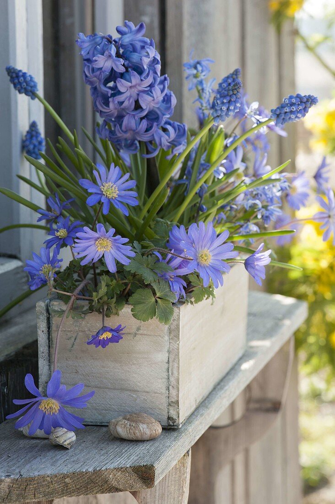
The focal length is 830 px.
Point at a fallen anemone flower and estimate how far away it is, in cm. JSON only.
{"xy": [50, 407], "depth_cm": 62.7}
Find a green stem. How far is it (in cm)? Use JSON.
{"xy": [215, 165], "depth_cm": 70.1}
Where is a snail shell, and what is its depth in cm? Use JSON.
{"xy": [135, 427], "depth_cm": 64.5}
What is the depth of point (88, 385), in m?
0.688
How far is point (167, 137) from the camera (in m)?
0.719
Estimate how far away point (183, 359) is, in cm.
68.0
